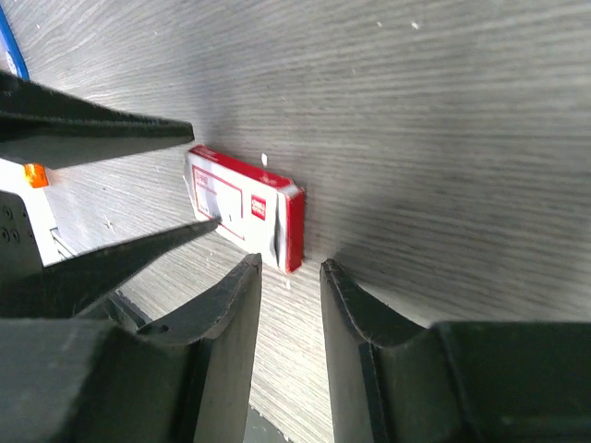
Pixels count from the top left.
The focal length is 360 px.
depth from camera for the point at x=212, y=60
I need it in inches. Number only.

6.3

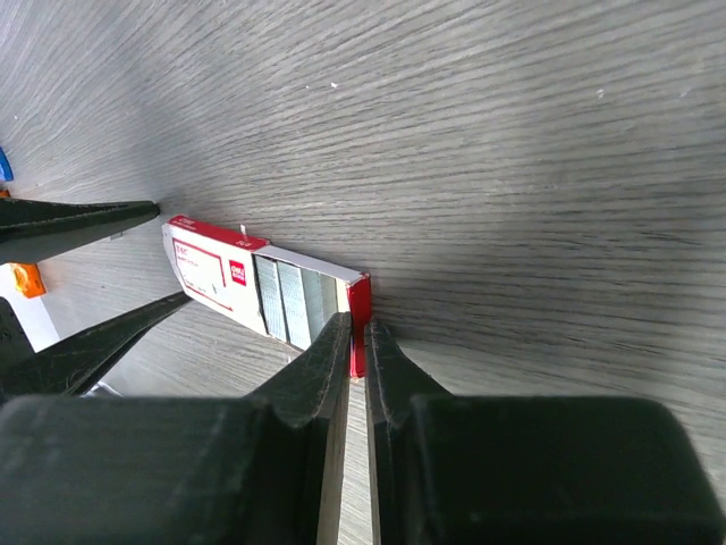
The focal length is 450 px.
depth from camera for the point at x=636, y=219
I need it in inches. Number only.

3.4

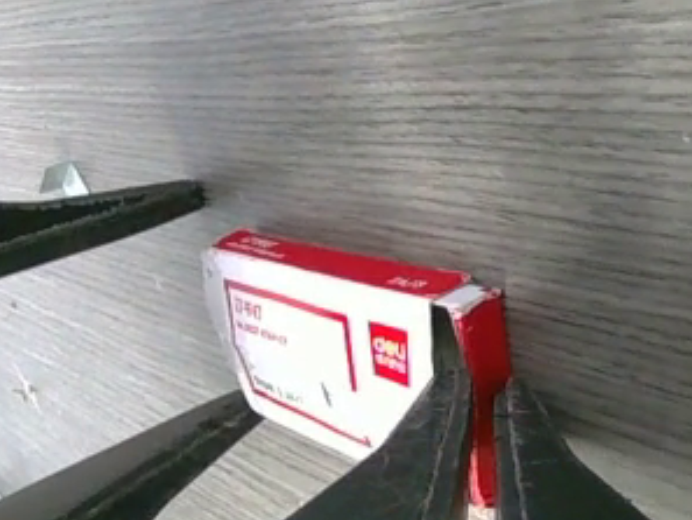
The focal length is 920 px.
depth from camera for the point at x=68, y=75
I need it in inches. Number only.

9.7

